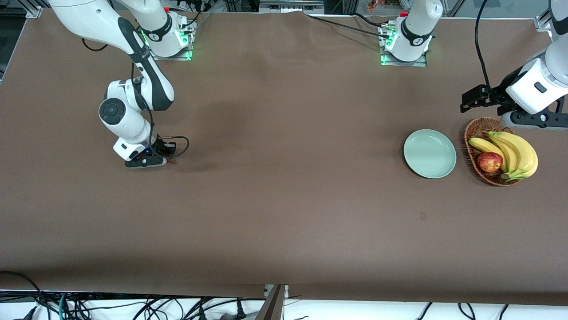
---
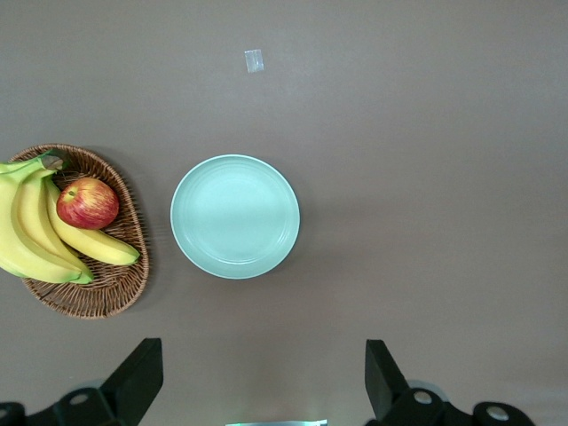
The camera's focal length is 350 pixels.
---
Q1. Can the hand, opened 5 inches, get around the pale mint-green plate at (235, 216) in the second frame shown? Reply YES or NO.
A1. NO

